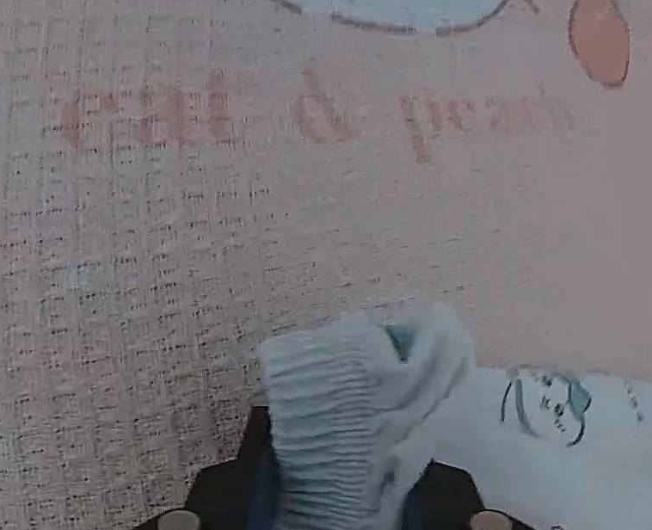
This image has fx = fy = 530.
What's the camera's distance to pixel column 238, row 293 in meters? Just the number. 0.125
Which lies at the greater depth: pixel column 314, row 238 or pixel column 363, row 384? pixel column 314, row 238
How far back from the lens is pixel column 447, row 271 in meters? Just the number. 0.152
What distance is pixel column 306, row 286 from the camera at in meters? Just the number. 0.133
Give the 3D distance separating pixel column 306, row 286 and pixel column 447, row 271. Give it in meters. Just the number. 0.045
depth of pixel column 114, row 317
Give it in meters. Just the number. 0.112
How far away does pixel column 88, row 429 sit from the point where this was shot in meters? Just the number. 0.101
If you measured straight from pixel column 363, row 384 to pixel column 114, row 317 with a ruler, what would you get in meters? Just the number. 0.057
